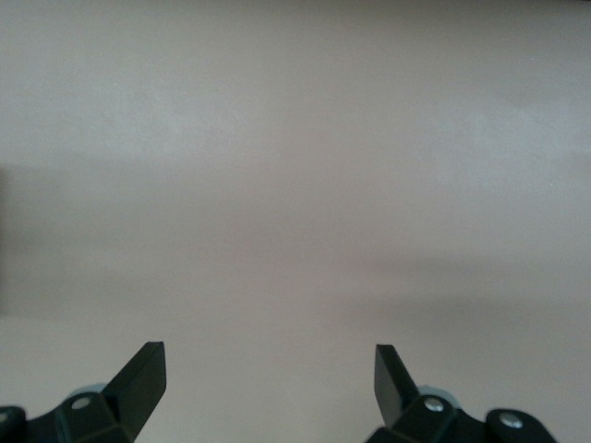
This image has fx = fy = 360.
Camera distance of the spot at pixel x=569, y=240? Round it. Don't use digits.

Twenty-two inches

So how far away from us is the spot at pixel x=18, y=48 in this picture? Round it. Don't use digits.

Twenty-one inches

If I'm looking through this camera, how far away is the spot at pixel x=210, y=146? Round it. Don't use digits.

Twenty-two inches

